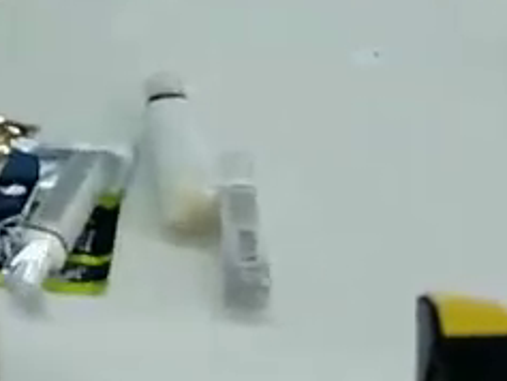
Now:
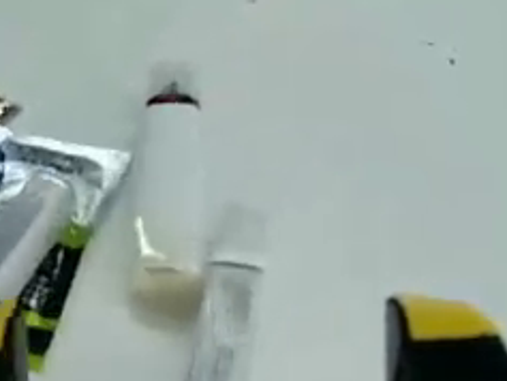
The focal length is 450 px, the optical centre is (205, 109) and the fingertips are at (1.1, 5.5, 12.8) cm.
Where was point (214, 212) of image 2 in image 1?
[216, 159]
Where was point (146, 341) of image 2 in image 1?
[183, 254]
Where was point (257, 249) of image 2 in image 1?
[251, 176]
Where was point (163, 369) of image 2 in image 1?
[202, 269]
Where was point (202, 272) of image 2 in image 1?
[217, 194]
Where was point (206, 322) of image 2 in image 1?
[225, 227]
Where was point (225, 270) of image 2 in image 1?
[233, 190]
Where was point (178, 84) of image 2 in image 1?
[169, 87]
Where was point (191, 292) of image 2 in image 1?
[211, 211]
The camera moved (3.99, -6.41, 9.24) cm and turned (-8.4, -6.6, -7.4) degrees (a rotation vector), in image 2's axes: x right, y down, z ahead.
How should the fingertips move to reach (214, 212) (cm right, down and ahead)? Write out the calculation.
In image 1: (216, 159)
Lens distortion: small
Corrected for the turn = (216, 159) rotated by (8.4, 6.6, 7.4) degrees = (266, 97)
Parallax in y = 97 - 212 = -115 px
Pixels from centre = 97 - 109 = -12 px
Depth = (focal length * move down - pixels from centre * move ahead) / parallax = (450 * (-6.41) - (-12) * 9.24) / (-115) = (-2884.5 - (-110.88)) / (-115) = -2773.62 / (-115) = 24.1 cm
Right of the camera: about 0.5 cm
Down from the camera: about 5.7 cm
From the fingertips = (right, down, depth) - fingertips = (0.5, 5.7, 24.1) - (1.1, 5.5, 12.8) = (-0.6, 0.2, 11.3) cm
Between the fingers? no
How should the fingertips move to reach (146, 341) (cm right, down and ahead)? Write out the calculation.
In image 1: (183, 254)
Lens distortion: too large to triangulate
Depth by eye: about 20.5 cm
Right of the camera: about -3.0 cm
Down from the camera: about 11.8 cm
From the fingertips = (right, down, depth) - fingertips = (-3.0, 11.8, 20.5) - (1.1, 5.5, 12.8) = (-4.1, 6.3, 7.7) cm
Between the fingers? no
